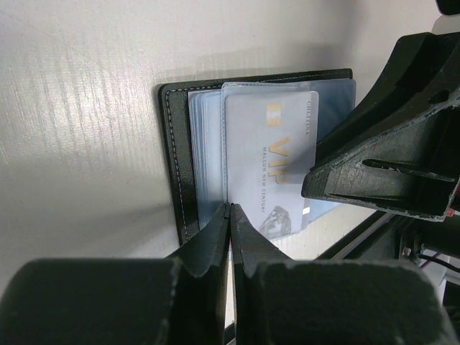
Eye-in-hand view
On which side, left or right, of the fingers is the card holder @ column 173, row 95?

Left.

Estimate how far from the lens the card holder @ column 173, row 95 is. A rough figure will do.

13 centimetres.

